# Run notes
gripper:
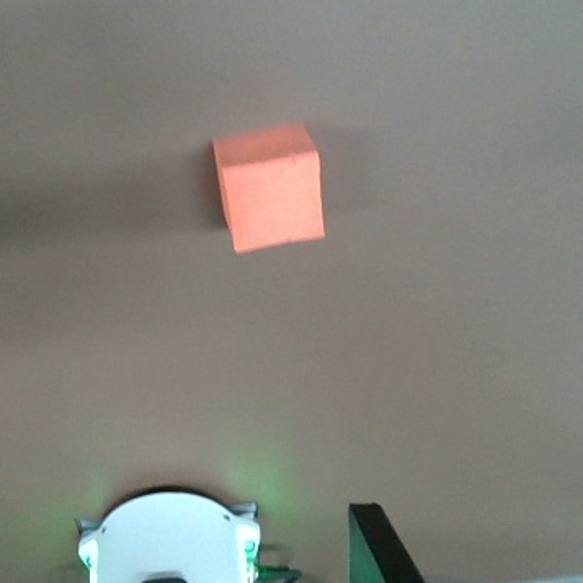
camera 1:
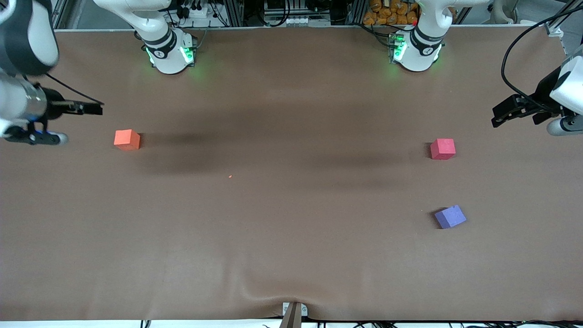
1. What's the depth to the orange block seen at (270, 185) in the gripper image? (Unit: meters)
0.404 m
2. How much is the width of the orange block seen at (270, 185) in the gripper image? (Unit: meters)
0.065 m
